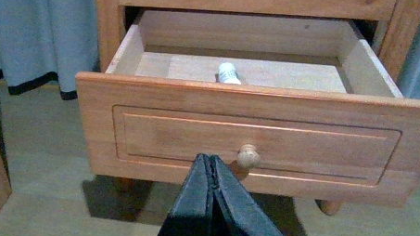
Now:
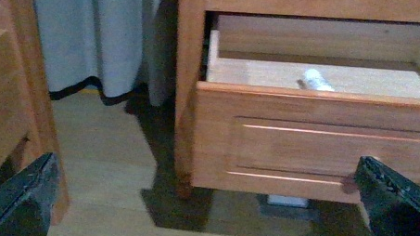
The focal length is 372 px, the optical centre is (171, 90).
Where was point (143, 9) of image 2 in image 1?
hidden
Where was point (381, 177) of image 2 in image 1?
on the gripper
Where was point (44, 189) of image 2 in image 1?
on the gripper
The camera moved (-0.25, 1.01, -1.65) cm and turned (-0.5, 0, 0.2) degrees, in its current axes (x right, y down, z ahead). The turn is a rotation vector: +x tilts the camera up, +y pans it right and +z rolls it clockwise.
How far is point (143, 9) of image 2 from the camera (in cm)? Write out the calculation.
Same point in image 1: hidden, so can't triangulate
Depth by eye ≈ 90.6 cm
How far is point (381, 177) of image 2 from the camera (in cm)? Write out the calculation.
Same point in image 1: it moves with the camera, so can't triangulate
Depth by eye ≈ 9.0 cm
